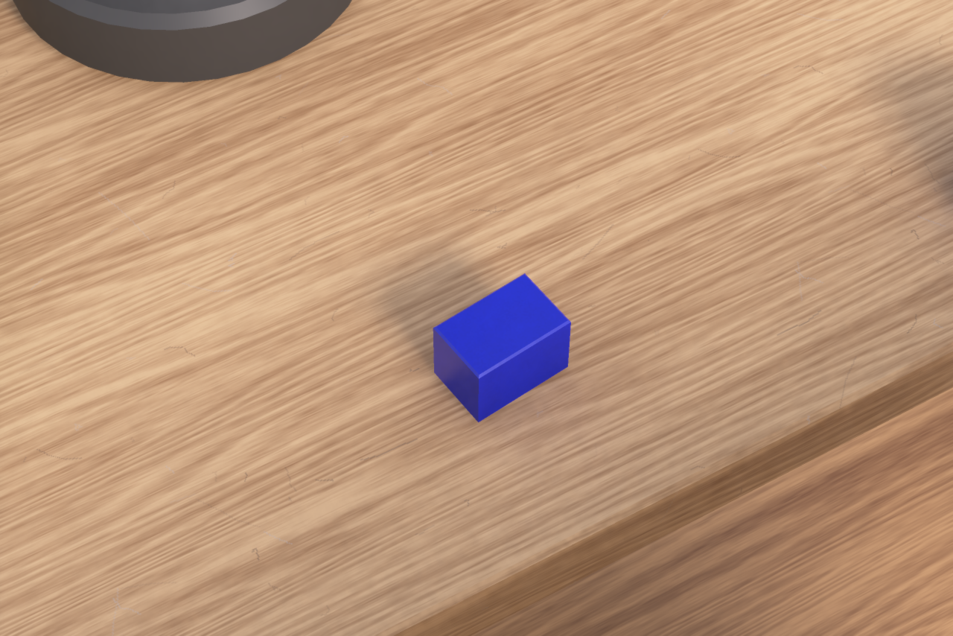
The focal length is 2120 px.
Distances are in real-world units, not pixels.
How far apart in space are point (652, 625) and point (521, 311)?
0.760 m

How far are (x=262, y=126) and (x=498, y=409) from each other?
0.147 metres

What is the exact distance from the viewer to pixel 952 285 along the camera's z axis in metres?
0.713

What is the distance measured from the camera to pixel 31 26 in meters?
0.774

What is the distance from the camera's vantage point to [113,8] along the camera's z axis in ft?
2.424

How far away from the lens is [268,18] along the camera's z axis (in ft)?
2.452

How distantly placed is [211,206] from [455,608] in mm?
176

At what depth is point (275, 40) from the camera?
0.758 m

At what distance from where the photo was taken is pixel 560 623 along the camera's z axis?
1398 mm

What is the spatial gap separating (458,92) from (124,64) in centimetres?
12.0

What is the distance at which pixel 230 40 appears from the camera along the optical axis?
74.8cm

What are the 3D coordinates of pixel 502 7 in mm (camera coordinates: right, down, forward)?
(10, -116, 788)

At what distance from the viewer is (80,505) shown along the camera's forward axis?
662 mm

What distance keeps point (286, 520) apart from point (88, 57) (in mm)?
203

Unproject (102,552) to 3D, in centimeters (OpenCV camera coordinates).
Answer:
(-11.5, 7.2, 65.2)

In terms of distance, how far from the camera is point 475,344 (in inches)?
26.21

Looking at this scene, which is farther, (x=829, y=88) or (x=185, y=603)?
(x=829, y=88)

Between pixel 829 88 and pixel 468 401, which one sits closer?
pixel 468 401

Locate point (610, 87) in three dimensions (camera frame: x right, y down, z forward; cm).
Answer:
(4.8, -8.3, 76.5)
